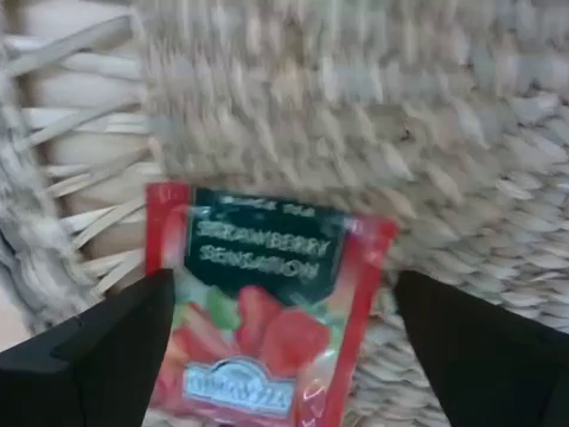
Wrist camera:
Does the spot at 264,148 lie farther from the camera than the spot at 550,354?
Yes

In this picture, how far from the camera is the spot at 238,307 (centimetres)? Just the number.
10.2

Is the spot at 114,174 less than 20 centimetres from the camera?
Yes

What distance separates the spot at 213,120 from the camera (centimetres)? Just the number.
9.4

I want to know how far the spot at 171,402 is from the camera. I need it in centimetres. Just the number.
10.9

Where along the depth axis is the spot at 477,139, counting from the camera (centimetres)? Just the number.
9.7

